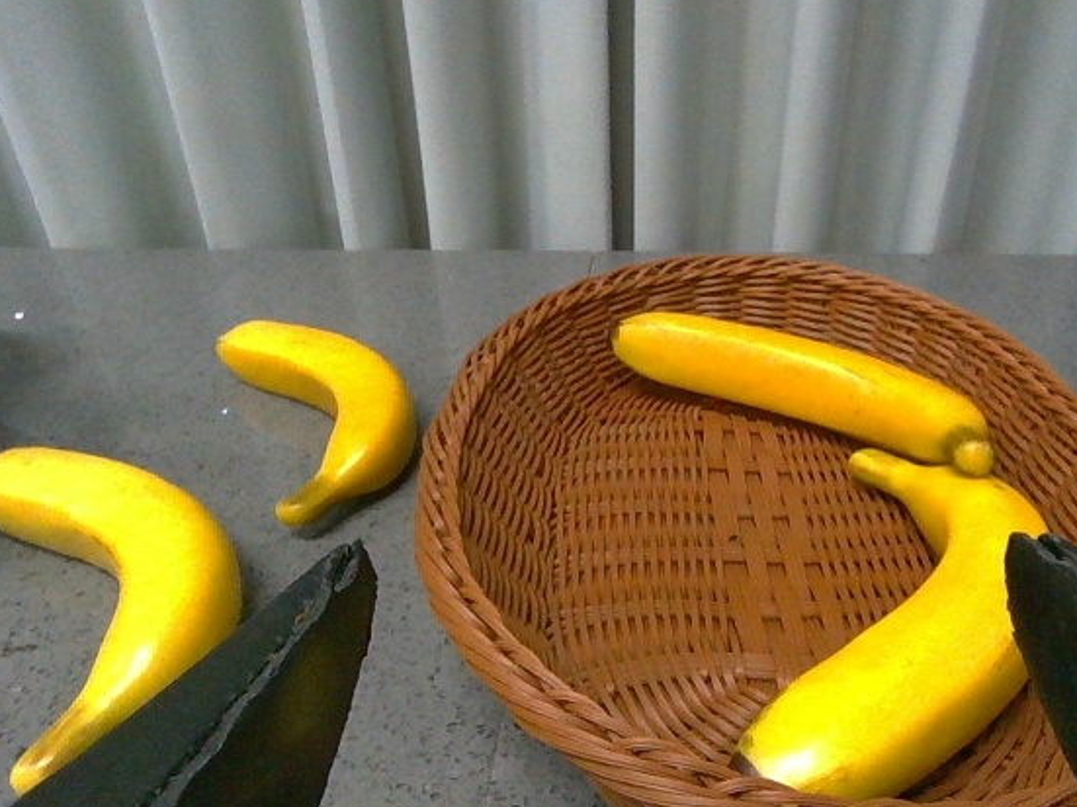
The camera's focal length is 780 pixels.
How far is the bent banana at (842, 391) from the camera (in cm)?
36.1
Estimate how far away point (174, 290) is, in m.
0.592
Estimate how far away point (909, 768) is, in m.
0.202
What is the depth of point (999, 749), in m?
0.226
